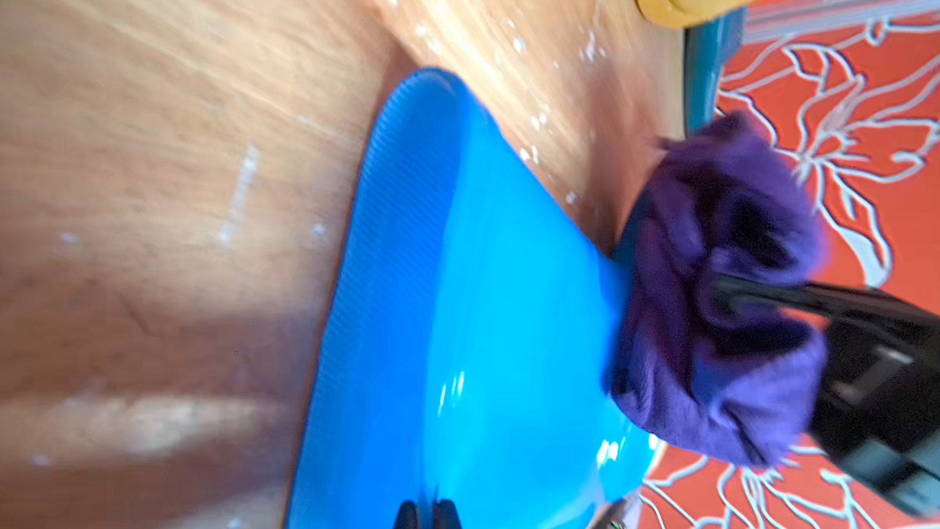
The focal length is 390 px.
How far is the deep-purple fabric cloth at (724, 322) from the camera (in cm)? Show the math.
Real size: about 15.8 cm
Opposite edges: (706, 454), (752, 132)
Size in the image = sqrt((752 - 706)^2 + (454 - 132)^2) = 325 px
Depth = focal length * real size / size in the image = 390 * 15.8 / 325 = 19.0 cm
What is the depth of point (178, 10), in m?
0.071
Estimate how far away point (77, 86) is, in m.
0.063
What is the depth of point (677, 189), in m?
0.209
